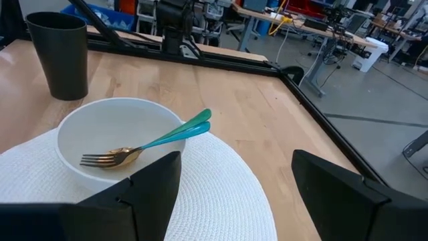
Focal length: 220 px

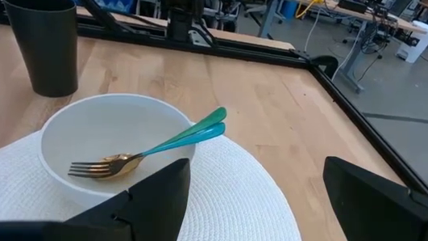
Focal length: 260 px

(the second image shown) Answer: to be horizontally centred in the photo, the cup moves right.
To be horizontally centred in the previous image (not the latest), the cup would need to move right.
